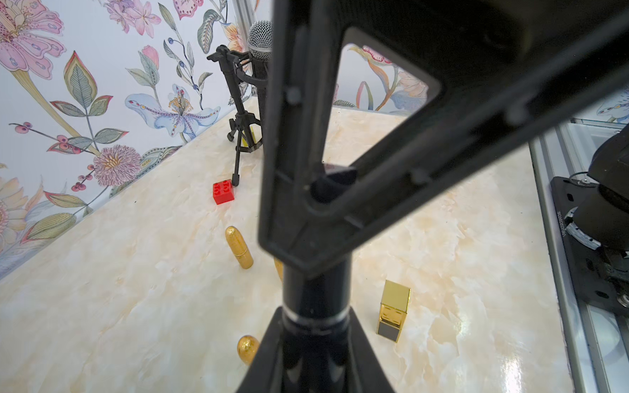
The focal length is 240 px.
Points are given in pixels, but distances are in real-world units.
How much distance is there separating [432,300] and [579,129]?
490 millimetres

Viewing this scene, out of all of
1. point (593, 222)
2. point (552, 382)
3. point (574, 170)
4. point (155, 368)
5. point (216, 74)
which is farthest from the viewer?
point (216, 74)

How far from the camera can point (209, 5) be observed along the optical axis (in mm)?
587

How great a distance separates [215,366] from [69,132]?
463mm

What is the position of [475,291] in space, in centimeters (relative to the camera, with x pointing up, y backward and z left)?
(-10.5, -28.8, -19.2)

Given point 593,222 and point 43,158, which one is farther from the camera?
point 43,158

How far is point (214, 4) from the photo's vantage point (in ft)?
1.953

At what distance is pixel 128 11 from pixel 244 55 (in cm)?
28.5

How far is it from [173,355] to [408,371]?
0.256 m

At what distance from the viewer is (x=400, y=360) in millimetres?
252

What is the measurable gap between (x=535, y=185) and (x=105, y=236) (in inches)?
28.34

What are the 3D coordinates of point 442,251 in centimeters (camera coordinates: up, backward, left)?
(-7.0, -32.6, -17.3)

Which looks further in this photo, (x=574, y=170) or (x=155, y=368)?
(x=574, y=170)

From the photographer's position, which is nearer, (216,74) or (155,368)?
(155,368)

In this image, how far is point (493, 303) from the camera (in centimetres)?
27.8

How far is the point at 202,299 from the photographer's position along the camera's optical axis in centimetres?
31.9

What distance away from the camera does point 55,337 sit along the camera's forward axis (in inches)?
12.07

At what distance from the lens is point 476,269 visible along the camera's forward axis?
30.5 centimetres

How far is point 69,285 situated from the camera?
0.354 metres

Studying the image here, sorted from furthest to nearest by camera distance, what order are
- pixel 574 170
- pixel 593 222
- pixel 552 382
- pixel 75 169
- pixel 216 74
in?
pixel 216 74
pixel 75 169
pixel 574 170
pixel 593 222
pixel 552 382

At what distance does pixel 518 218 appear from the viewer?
0.348 metres

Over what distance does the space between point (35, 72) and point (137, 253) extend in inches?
12.38

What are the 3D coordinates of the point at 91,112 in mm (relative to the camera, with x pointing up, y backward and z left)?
(148, -444, 421)
